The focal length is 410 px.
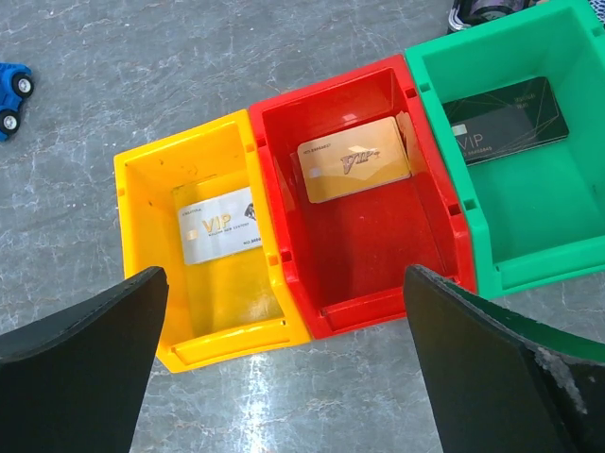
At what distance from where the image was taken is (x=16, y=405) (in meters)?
0.066

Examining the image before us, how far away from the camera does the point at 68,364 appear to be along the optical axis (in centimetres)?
8.2

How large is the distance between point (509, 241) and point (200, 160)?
25.8 centimetres

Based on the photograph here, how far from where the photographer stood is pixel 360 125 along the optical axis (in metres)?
0.354

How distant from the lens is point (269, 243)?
11.07 inches

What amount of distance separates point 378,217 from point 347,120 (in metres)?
0.085

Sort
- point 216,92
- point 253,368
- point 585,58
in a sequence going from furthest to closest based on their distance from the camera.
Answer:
point 216,92 → point 253,368 → point 585,58

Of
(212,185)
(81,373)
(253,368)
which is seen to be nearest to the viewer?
(81,373)

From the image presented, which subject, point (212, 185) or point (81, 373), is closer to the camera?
point (81, 373)

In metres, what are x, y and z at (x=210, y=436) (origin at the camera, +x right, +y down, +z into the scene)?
(-0.077, 0.175, 0.334)

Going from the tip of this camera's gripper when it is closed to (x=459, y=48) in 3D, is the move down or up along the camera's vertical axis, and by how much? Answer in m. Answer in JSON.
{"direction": "up", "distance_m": 0.142}

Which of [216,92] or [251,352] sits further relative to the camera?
[216,92]

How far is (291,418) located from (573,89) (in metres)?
0.325

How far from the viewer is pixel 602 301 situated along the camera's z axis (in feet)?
0.979

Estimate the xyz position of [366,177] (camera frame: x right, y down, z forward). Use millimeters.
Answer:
(53, -41, 344)

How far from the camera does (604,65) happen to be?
26.1 centimetres

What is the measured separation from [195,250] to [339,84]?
0.609 feet

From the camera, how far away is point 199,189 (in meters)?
0.382

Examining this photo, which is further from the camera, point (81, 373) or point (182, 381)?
point (182, 381)

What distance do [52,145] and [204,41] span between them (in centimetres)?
20.8

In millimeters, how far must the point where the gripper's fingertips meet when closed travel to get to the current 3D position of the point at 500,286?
190

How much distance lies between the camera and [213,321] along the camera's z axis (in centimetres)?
35.4

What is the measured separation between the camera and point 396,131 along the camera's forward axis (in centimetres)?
34.6

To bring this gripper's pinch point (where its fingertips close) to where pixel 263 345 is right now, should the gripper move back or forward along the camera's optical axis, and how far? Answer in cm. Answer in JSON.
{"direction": "forward", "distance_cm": 16.3}

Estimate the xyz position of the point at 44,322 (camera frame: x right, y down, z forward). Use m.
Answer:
(-0.059, 0.022, 0.091)

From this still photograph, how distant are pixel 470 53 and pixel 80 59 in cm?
42.8

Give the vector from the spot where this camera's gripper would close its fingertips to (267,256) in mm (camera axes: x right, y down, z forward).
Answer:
(-18, 3, 131)
